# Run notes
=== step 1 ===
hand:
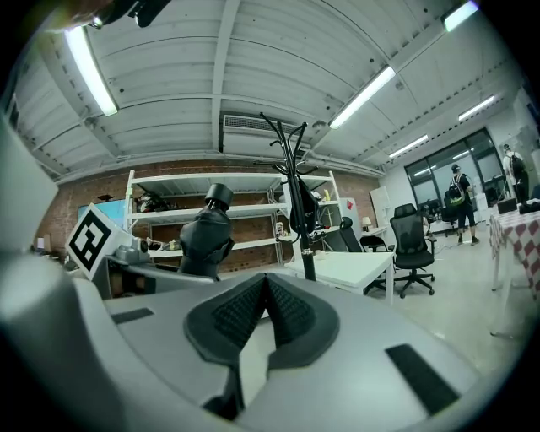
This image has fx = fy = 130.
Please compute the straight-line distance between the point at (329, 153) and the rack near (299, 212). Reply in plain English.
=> About 10.4 ft, straight-line.
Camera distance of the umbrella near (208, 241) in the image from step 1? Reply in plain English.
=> Roughly 0.5 ft.
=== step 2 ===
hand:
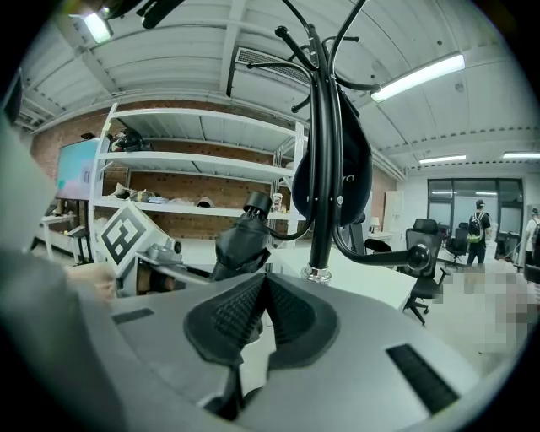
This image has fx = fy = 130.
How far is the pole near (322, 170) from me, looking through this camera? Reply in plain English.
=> The depth is 0.6 ft.
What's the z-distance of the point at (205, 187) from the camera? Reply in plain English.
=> Approximately 4.9 ft.
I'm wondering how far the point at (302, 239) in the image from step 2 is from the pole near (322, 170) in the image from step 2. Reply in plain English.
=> approx 6.1 ft
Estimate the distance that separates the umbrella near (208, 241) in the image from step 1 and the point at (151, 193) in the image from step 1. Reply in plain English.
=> About 5.3 ft, straight-line.
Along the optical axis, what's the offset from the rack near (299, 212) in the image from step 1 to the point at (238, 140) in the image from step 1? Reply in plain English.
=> 4.0 ft more distance.
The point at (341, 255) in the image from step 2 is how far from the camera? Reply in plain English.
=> 2.9 ft or so.
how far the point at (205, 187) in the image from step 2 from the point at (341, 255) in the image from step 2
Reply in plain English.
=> Around 5.4 ft.
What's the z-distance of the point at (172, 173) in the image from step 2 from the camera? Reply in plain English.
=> That's 4.4 ft.
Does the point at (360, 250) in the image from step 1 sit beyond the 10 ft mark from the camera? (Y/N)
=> N
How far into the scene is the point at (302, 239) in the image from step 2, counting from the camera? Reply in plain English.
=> 6.3 ft.
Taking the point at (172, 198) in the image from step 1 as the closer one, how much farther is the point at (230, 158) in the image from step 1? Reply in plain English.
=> 1.5 ft more distance.
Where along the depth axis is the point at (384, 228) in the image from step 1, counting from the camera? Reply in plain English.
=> Roughly 8.4 ft from the viewpoint.
